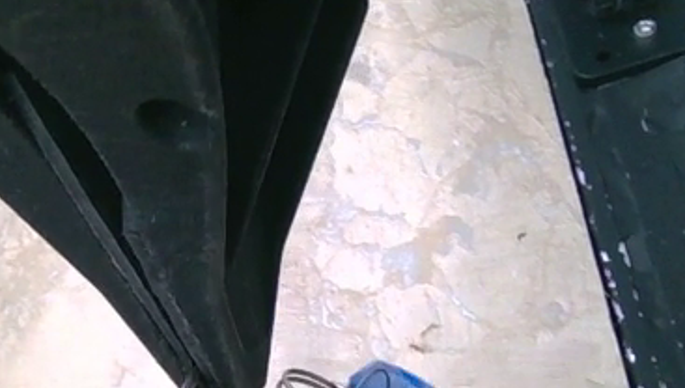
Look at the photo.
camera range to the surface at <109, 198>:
10.2 cm.
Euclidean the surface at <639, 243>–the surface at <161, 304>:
30.1 cm.
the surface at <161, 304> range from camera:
11.7 cm.
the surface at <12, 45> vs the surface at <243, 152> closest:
The surface at <12, 45>.
